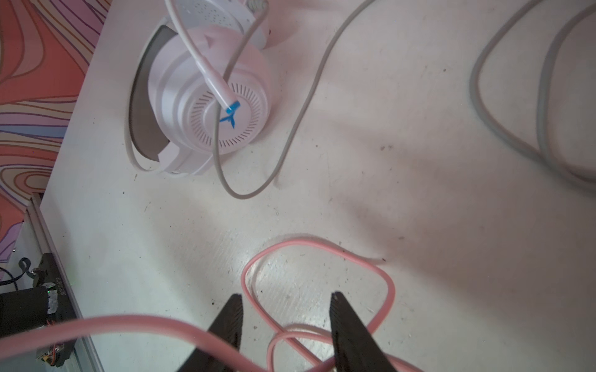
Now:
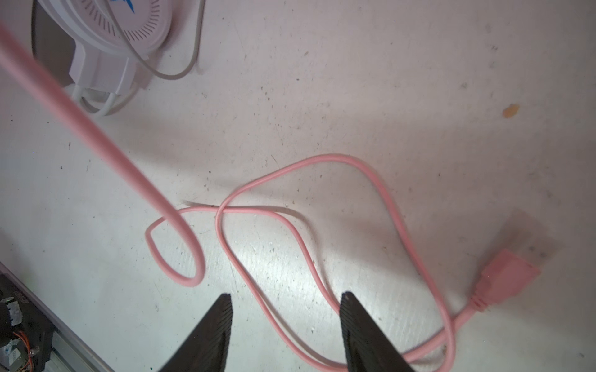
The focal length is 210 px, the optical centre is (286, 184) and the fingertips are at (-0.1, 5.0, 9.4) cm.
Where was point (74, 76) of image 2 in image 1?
[162, 160]
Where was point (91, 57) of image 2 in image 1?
[182, 155]
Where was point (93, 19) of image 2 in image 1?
[196, 136]
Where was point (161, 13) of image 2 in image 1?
[258, 125]
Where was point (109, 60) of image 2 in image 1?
[196, 156]
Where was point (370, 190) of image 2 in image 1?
out of view
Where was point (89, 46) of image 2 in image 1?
[184, 147]
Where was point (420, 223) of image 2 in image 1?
out of view
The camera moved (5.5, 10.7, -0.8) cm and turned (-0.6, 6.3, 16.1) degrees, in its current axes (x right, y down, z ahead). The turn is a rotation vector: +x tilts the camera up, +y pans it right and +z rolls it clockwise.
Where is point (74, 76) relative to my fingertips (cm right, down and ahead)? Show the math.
Match in image 1: (162, 160)
Lens distortion: small
Without the rotation = (162, 160) rotated by (0.6, -6.3, -16.1) degrees = (126, 197)
Shift in y = 197 - 76 = 121 px
Pixels from centre = 197 - 184 = 13 px
Depth = (focal length * move down - pixels from centre * move ahead) / shift = (210 * 10.7 - 13 * (-0.8)) / 121 = (2247 - (-10.4)) / 121 = 2257.4 / 121 = 18.7 cm
Right of the camera ~ -18.9 cm
Down from the camera ~ -9.1 cm
From the fingertips = (right, down, depth) - fingertips = (-18.9, -9.1, 18.7) - (-0.1, 5.0, 9.4) = (-18.8, -14.1, 9.3) cm
If I closed now, would that point be between the fingertips? no
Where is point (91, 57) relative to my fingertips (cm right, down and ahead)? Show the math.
Match in image 1: (182, 155)
Lens distortion: small
Without the rotation = (182, 155) rotated by (0.6, -6.3, -16.1) degrees = (147, 186)
Shift in y = 186 - 57 = 129 px
Pixels from centre = 186 - 184 = 2 px
Depth = (focal length * move down - pixels from centre * move ahead) / shift = (210 * 10.7 - 2 * (-0.8)) / 129 = (2247 - (-1.6)) / 129 = 2248.6 / 129 = 17.4 cm
Right of the camera ~ -16.2 cm
Down from the camera ~ -9.9 cm
From the fingertips = (right, down, depth) - fingertips = (-16.2, -9.9, 17.4) - (-0.1, 5.0, 9.4) = (-16.1, -14.9, 8.0) cm
If I closed now, would that point be between the fingertips? no
